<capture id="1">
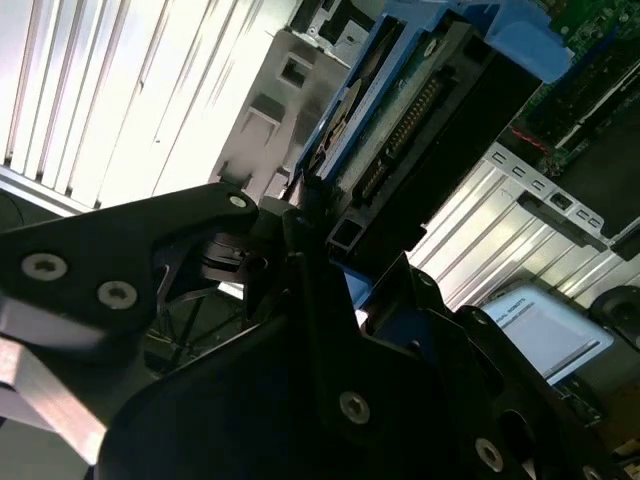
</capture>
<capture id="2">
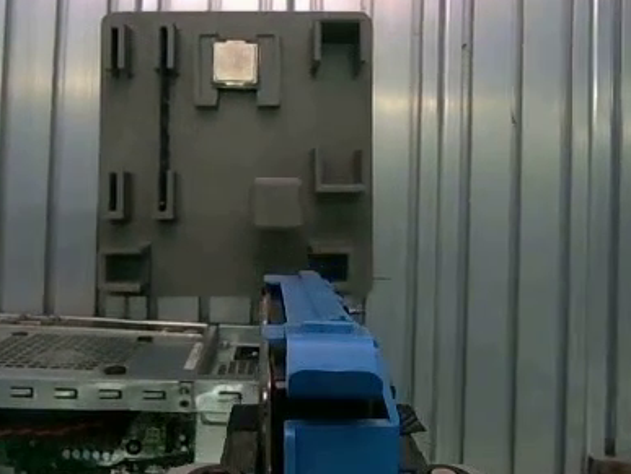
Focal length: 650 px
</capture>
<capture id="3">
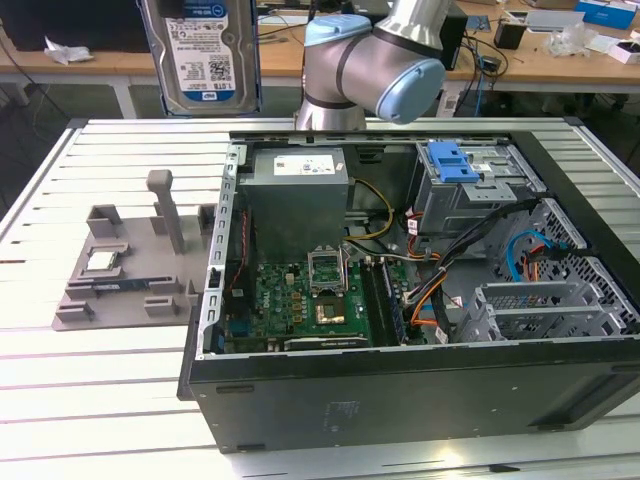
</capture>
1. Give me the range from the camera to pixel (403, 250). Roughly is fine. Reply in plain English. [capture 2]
From the lens, pixel (403, 250) is about 0.51 m away.
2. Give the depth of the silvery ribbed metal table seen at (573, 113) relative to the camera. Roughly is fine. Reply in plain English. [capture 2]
From the lens, the silvery ribbed metal table seen at (573, 113) is about 0.51 m away.
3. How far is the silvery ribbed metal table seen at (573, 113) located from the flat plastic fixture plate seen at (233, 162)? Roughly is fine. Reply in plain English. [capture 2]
The straight-line distance between the silvery ribbed metal table seen at (573, 113) and the flat plastic fixture plate seen at (233, 162) is 0.27 m.
